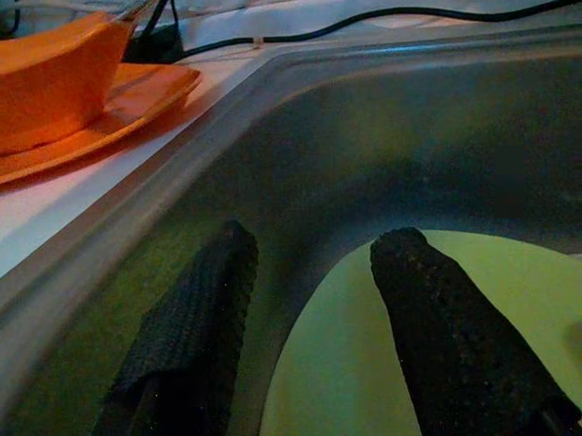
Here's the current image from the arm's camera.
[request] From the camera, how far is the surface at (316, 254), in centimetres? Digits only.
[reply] 27.9
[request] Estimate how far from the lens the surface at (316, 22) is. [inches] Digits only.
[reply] 13.9
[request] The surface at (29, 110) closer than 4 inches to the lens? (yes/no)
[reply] No.
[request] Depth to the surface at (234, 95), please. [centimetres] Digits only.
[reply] 26.7
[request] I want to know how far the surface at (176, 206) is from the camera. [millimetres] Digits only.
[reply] 165
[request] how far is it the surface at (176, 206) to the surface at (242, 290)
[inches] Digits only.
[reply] 3.7
